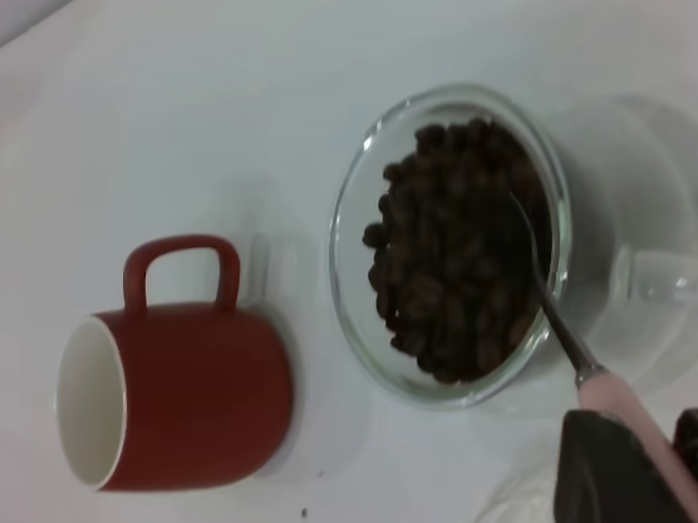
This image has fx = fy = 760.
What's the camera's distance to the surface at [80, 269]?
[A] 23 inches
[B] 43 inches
[A] 23 inches
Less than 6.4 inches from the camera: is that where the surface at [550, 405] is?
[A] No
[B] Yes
[A] No
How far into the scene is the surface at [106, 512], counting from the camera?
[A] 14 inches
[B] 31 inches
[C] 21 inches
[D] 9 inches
[C] 21 inches
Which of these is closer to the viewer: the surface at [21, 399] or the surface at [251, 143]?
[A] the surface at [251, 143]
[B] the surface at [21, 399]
[A] the surface at [251, 143]
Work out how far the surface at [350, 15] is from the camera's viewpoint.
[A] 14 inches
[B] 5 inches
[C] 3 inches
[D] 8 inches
[A] 14 inches
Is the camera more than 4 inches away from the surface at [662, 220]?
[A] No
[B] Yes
[B] Yes
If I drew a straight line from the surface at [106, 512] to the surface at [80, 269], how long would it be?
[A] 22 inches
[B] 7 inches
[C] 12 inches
[B] 7 inches
